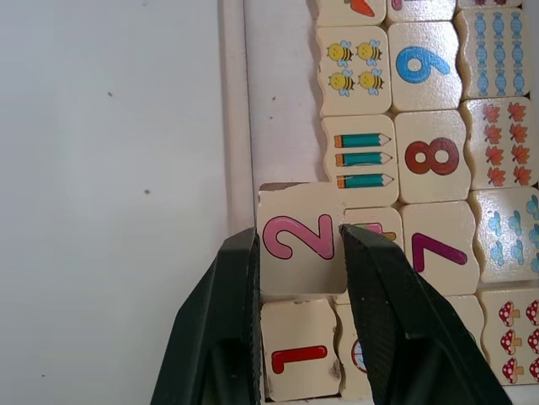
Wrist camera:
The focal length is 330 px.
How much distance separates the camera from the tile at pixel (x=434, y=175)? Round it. 13 cm
